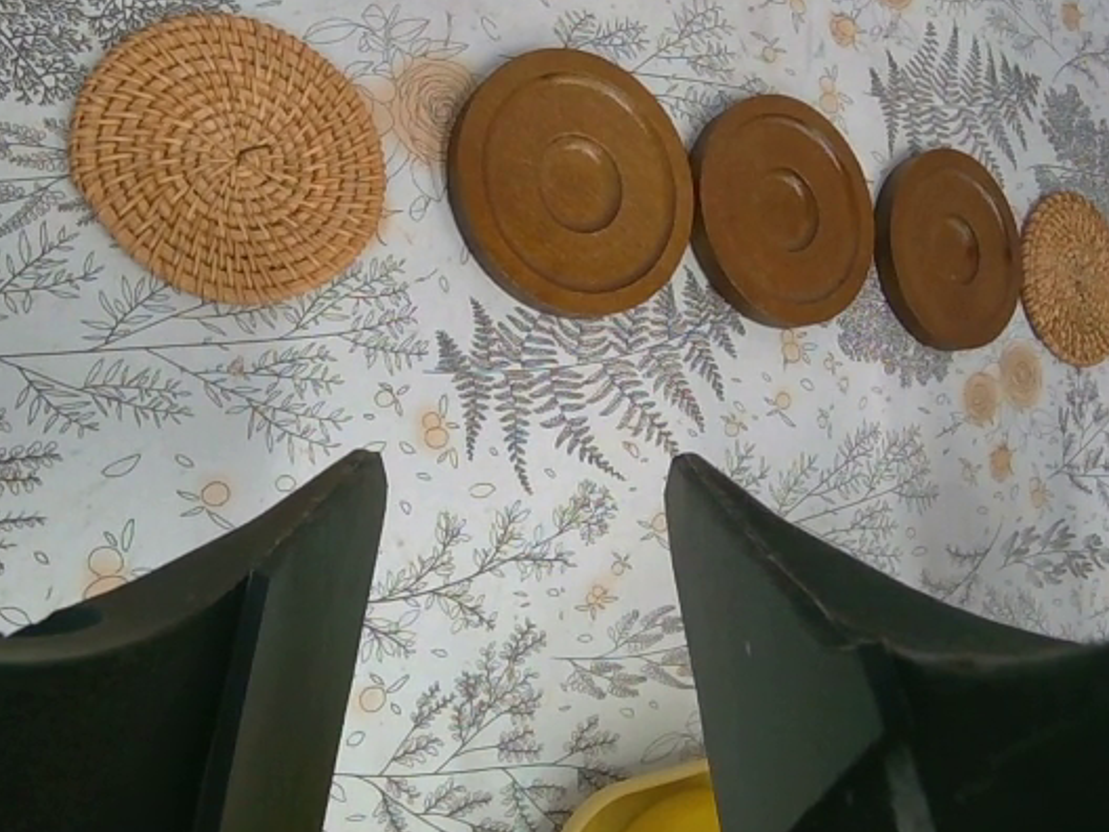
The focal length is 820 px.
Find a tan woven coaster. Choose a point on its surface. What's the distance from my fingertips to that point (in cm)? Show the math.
Where the fingertips would meet: pixel (522, 468), depth ~ 14.9 cm
Tan woven coaster: pixel (227, 154), depth ~ 26.9 cm
Ahead = object depth - fingertip depth = 26.9 - 14.9 = 12.0 cm
Right of the fingertips ~ -10.1 cm
Down from the fingertips ~ -8.9 cm
Total distance = sqrt(ahead**2 + right**2 + down**2) = sqrt(12.0**2 + (-10.1)**2 + (-8.9)**2) = 18.0 cm
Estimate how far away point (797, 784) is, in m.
0.079
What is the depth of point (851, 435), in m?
0.400
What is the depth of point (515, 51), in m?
0.330
